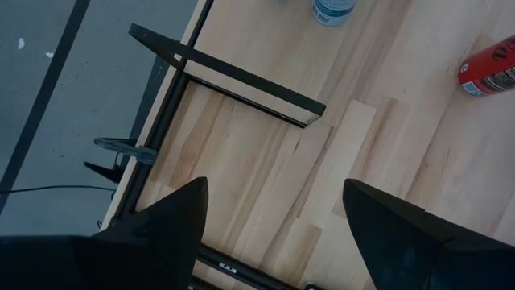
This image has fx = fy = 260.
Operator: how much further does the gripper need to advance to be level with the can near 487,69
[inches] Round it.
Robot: 10
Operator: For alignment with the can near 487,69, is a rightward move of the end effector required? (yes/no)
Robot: Yes
